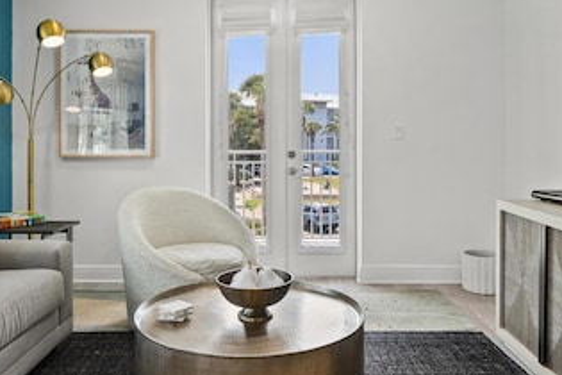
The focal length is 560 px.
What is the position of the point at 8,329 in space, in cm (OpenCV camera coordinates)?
(-112, 57, 233)

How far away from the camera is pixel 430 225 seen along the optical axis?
432 centimetres

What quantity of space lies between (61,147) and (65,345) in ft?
5.71

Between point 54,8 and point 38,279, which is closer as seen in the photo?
point 38,279

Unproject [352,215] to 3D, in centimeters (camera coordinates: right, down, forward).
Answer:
(57, 21, 453)

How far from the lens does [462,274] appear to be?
4188 mm

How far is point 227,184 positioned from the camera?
4.49 meters

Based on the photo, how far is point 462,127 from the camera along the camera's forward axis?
4236mm

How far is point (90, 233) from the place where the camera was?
4322 millimetres

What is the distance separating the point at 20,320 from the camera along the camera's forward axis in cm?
242

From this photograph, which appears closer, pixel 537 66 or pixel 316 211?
pixel 537 66

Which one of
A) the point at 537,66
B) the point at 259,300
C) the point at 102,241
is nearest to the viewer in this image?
the point at 259,300

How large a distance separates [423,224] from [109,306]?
2.35 metres

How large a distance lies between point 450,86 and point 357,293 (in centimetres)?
169

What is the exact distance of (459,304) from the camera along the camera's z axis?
3805 mm

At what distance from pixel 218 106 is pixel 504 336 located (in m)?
2.59

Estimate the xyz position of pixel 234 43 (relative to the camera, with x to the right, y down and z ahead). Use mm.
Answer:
(-373, -1153, 4364)

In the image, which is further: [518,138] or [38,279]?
[518,138]

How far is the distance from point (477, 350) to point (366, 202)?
153 cm

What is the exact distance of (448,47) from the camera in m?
4.18

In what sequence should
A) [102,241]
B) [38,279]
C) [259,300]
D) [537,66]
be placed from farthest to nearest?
[102,241] > [537,66] > [38,279] > [259,300]

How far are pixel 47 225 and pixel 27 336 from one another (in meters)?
1.06

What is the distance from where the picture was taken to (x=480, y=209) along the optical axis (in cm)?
430
